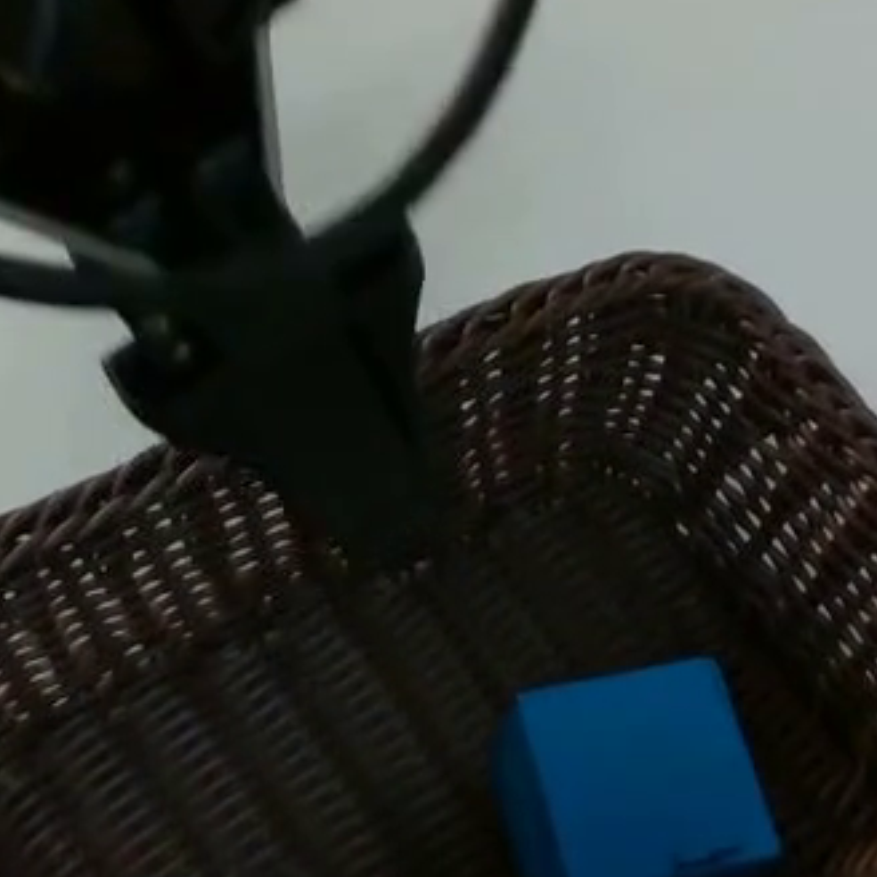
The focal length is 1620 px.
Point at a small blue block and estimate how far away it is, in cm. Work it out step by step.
Location: (632, 800)
Edges: (507, 824), (750, 760)
Size in pixels = sqrt((750 - 507)^2 + (824 - 760)^2) = 251 px
Real size: about 6.2 cm
Distance from the camera = focal length * real size / size in pixels = 1620 * 6.2 / 251 = 40.0 cm
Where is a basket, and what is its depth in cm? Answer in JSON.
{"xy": [12, 755], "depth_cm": 43.8}
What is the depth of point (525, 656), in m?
0.456
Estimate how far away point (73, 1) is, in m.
0.252
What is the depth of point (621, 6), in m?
0.598
